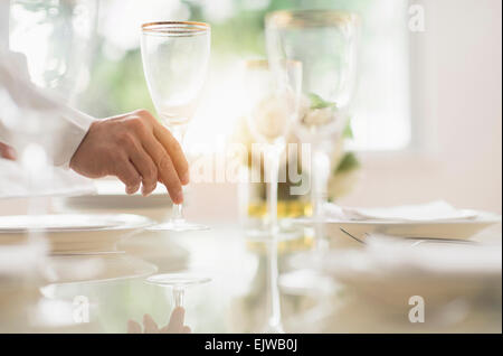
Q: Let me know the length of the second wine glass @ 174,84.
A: 23.7 cm
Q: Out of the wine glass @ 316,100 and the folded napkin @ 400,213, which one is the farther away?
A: The folded napkin
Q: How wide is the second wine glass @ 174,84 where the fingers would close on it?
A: 6.4 cm
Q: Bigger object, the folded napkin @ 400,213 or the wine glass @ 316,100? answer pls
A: The wine glass
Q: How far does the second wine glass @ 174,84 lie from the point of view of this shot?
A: 100.8 cm
